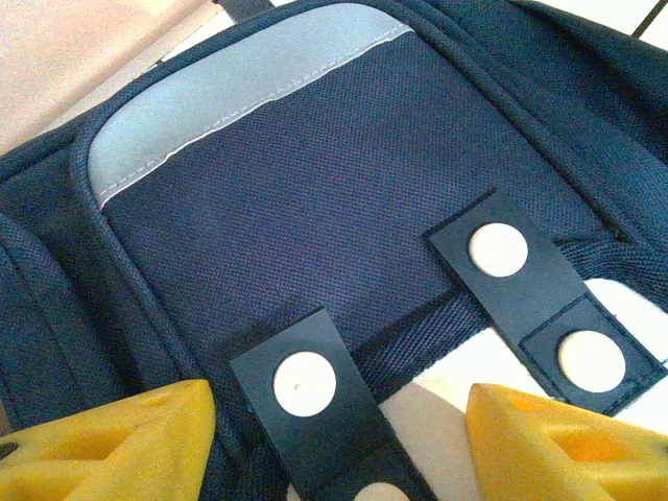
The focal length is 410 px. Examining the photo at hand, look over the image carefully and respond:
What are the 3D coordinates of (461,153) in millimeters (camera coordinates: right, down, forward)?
(36, -28, 116)

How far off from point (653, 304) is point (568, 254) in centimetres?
2.3

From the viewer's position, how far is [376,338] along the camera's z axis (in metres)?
0.100

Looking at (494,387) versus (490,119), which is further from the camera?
(490,119)

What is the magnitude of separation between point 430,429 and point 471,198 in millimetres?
59

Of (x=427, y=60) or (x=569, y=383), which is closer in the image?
(x=569, y=383)

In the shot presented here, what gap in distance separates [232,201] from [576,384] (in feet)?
0.319

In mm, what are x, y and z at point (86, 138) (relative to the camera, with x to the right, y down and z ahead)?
(-76, -36, 127)

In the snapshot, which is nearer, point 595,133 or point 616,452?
point 616,452

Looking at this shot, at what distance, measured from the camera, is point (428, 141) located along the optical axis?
11.8 centimetres

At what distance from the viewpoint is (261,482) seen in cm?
9.0

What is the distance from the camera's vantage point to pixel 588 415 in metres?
0.073

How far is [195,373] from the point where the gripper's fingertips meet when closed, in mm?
35

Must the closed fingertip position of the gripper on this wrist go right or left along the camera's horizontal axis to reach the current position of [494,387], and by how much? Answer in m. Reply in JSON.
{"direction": "right", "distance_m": 0.032}

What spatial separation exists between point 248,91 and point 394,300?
7.9 centimetres

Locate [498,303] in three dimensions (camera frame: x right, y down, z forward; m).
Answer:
(0.040, 0.012, 0.100)

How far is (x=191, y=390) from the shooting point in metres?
0.083

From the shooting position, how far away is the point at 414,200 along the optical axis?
11.1 centimetres

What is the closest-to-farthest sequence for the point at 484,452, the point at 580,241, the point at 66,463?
the point at 66,463
the point at 484,452
the point at 580,241

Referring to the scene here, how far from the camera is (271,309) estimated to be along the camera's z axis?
10.4cm

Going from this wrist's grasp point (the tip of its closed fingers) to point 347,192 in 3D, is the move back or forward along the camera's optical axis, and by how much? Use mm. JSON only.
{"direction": "forward", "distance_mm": 20}

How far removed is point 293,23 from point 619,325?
0.132 metres

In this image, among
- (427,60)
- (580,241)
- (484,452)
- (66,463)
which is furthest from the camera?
(427,60)

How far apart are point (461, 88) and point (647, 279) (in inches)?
2.84

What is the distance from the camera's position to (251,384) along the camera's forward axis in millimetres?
90

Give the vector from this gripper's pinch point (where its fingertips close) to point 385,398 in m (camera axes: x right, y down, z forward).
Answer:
(0.011, 0.000, 0.003)

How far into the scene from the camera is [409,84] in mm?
126
